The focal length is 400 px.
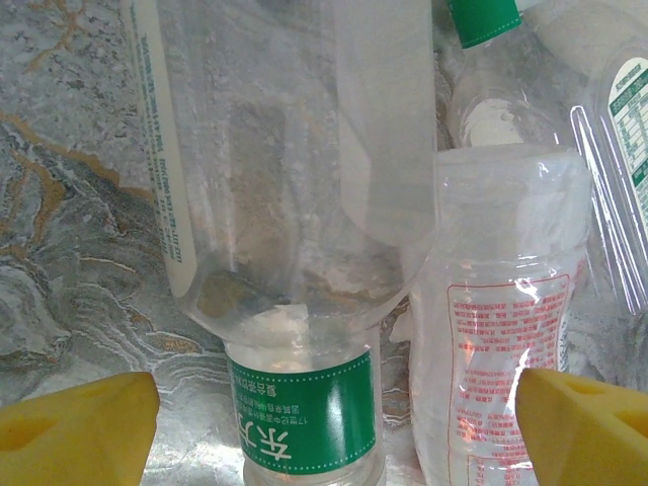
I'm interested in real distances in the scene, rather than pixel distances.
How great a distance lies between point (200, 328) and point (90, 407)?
0.171 feet

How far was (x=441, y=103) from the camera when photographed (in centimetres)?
16.2

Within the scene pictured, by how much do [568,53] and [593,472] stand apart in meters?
0.119

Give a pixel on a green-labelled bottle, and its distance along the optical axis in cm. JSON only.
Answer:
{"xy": [298, 430], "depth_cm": 9.1}

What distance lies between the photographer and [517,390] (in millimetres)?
93

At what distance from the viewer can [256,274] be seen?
13.1 cm

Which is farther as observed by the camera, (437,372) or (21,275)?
(437,372)

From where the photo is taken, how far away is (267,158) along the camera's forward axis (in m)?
0.129

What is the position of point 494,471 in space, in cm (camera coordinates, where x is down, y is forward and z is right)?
(7.4, 12.9, 5.4)

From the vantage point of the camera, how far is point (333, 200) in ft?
0.467

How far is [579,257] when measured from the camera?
110 mm

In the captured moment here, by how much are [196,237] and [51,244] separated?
0.193 ft

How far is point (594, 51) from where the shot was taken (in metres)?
0.123

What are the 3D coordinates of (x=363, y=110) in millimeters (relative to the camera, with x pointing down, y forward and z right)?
(-48, 145, 13)

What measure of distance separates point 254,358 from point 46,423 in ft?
0.129

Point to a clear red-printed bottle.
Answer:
[506, 343]

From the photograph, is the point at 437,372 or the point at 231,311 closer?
the point at 231,311

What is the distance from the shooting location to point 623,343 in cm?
25.9

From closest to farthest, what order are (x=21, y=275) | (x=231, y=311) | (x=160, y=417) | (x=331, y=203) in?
(x=231, y=311), (x=21, y=275), (x=160, y=417), (x=331, y=203)
